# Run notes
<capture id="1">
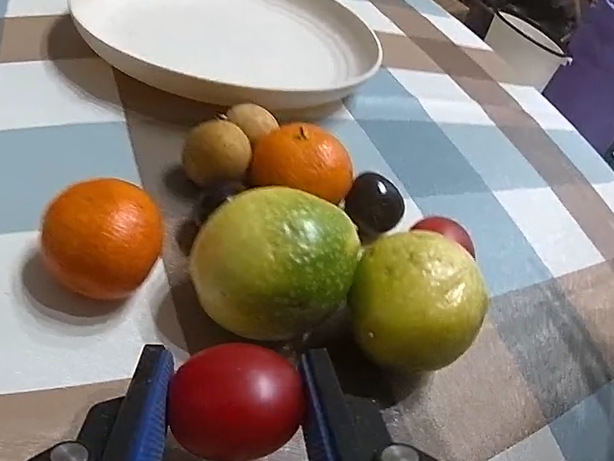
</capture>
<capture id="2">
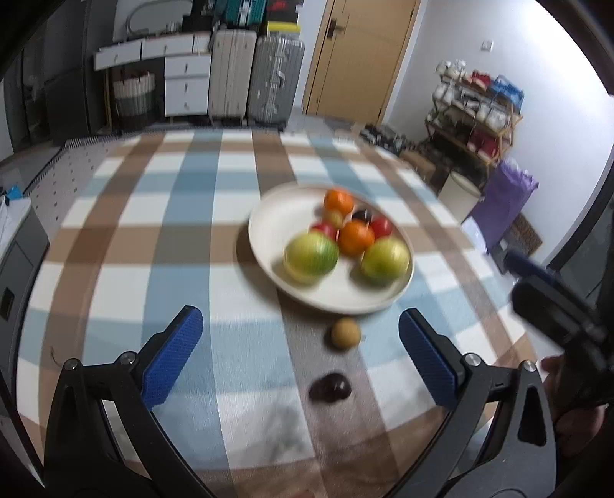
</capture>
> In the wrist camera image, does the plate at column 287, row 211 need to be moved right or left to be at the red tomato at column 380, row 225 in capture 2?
Right
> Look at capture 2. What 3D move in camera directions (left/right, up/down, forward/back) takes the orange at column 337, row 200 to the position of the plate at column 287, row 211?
Left by 7.9 centimeters, down by 1.8 centimeters, forward by 0.5 centimeters
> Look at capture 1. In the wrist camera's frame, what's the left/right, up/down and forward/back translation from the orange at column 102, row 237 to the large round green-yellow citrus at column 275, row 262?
Right by 6.0 centimeters, down by 0.8 centimeters, back by 0.8 centimeters
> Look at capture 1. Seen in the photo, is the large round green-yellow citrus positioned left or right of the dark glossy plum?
Left
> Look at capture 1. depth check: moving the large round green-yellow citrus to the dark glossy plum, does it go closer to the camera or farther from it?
Farther
